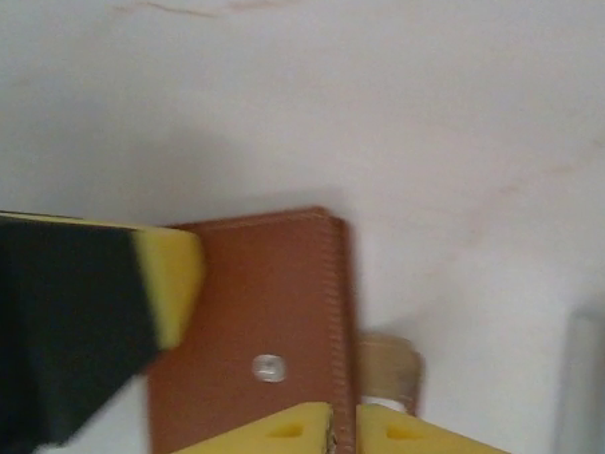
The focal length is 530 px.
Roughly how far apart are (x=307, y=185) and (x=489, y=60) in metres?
0.077

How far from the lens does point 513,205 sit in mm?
176

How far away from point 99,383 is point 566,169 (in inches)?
6.22

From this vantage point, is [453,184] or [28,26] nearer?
[453,184]

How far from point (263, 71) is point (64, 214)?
95mm

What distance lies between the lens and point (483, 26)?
181 millimetres

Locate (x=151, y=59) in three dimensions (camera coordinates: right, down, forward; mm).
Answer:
(-57, -64, 206)

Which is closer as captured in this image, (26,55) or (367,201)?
(367,201)

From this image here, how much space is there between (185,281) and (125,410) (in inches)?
2.70

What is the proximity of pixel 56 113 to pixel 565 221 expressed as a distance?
19.5 cm

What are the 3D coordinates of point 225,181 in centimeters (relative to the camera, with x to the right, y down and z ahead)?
(-2.8, -1.7, 19.8)

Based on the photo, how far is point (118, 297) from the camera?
0.465 ft

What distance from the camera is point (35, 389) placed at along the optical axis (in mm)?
128

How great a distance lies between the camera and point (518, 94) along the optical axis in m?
0.177

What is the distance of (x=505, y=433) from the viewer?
173 mm

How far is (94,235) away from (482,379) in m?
0.131

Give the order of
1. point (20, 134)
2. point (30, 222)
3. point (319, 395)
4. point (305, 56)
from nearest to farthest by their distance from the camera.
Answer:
point (30, 222)
point (319, 395)
point (305, 56)
point (20, 134)

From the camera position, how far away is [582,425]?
16.8 centimetres

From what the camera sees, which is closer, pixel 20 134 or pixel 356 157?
pixel 356 157

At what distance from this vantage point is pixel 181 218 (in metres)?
0.200

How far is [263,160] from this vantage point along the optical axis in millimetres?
195

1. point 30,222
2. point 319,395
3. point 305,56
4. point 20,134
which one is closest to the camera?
point 30,222

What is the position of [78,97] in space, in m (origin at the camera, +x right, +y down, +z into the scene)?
(-0.087, -0.051, 0.212)
